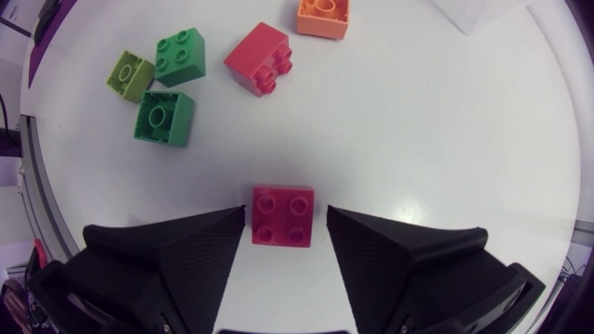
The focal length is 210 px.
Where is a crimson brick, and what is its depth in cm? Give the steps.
Location: (282, 227)
Endpoints: (252, 214), (312, 217)
Size in pixels = sqrt((312 - 252)^2 + (217 - 214)^2) = 60 px
True size ≈ 3.1 cm
Distance = focal length * true size / size in pixels = 210 * 3.1 / 60 = 10.8 cm
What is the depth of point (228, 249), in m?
0.10
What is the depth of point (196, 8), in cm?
13.3
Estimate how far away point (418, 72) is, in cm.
12.5
